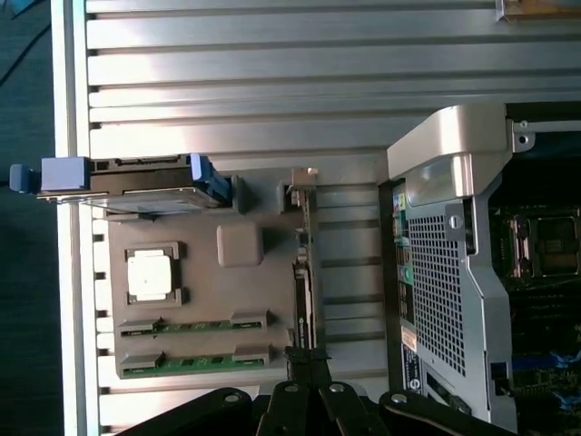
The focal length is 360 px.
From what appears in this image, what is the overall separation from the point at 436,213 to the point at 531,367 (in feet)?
0.740

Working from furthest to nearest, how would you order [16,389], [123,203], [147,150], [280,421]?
[16,389], [147,150], [123,203], [280,421]

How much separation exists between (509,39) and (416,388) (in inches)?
15.49

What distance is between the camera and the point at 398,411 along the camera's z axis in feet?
0.305

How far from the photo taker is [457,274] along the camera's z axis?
0.801 feet

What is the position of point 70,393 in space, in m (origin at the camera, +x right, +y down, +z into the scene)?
(-0.229, 0.179, 0.368)

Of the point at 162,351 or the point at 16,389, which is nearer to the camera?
the point at 162,351

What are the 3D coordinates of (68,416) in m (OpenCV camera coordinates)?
(-0.230, 0.202, 0.368)

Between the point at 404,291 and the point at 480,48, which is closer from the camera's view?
the point at 404,291

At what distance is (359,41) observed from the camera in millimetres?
393

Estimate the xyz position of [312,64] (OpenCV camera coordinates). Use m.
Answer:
(0.025, -0.172, 0.390)

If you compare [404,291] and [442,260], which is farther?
[404,291]

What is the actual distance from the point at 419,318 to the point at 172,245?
0.244 meters

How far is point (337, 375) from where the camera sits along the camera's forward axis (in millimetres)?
377

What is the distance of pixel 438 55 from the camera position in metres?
0.394

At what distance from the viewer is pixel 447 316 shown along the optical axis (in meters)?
0.262

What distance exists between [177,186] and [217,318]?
0.616ft

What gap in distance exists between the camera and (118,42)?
1.263ft

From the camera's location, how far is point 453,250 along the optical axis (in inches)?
9.70

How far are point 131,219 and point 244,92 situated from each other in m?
0.178

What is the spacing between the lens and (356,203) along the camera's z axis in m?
0.386

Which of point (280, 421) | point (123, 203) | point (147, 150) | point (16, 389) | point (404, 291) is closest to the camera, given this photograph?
point (280, 421)

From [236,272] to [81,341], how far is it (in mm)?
182
